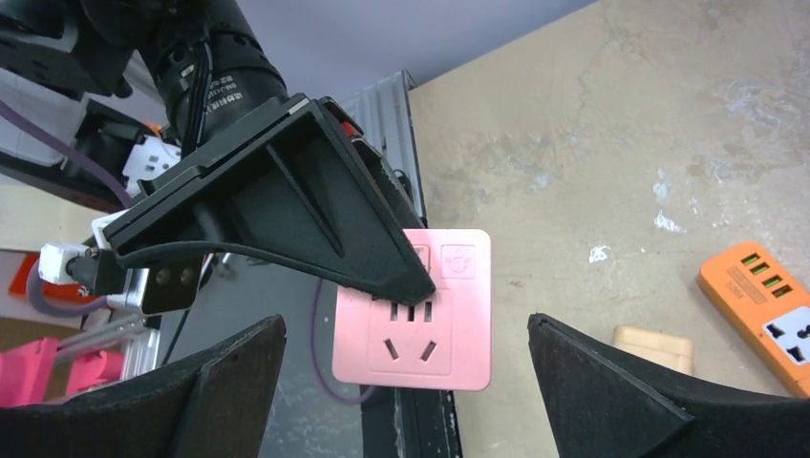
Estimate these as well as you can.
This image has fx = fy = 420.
<question>Is the orange socket strip near (746, 283) inside 70 cm of the manipulator's finger tips? (Y/N)</question>
<answer>Y</answer>
<question>left/right distance from the fingertips to the square pink plug adapter near (420, 345)
Tell me briefly.</question>
<answer>It's 0.5 cm to the right.</answer>
<question>What's the z-distance of the square pink plug adapter near (420, 345) from the camera? Tell me briefly.</question>
<answer>15.1 cm.</answer>
